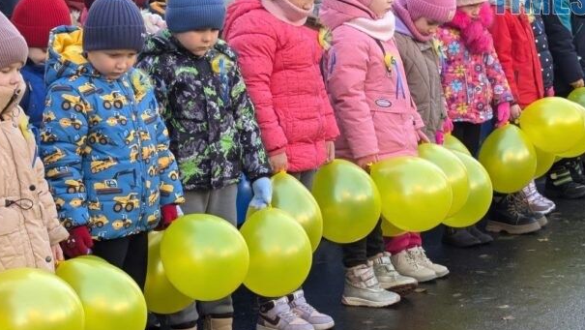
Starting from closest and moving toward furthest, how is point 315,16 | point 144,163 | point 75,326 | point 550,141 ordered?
point 75,326 → point 144,163 → point 315,16 → point 550,141

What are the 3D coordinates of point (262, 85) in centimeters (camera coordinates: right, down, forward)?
(-15, -39, 597)

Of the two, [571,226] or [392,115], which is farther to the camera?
[571,226]

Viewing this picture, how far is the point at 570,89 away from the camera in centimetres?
909

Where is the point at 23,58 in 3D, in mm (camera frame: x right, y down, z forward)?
(-1028, -407, 4689)

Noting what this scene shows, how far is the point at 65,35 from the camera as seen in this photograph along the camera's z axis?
17.1ft

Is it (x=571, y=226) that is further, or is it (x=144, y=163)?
(x=571, y=226)

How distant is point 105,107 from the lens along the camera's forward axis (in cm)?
506

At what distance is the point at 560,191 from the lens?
9.39 meters

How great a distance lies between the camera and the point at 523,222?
27.3 ft

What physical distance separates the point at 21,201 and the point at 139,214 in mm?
646

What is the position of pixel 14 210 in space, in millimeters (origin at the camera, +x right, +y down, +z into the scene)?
(-1055, 172, 4641)

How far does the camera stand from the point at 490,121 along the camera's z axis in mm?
8487

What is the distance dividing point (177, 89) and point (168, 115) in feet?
0.42

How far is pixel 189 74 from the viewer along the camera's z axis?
555cm

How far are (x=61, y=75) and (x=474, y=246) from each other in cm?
375

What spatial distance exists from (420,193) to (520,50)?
234cm

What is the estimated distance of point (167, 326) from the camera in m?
6.40

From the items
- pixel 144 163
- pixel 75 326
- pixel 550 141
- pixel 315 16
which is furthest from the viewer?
pixel 550 141

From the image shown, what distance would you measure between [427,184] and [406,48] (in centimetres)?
110

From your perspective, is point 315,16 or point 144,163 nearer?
point 144,163

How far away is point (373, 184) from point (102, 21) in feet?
6.09

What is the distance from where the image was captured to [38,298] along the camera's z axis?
4.32 meters
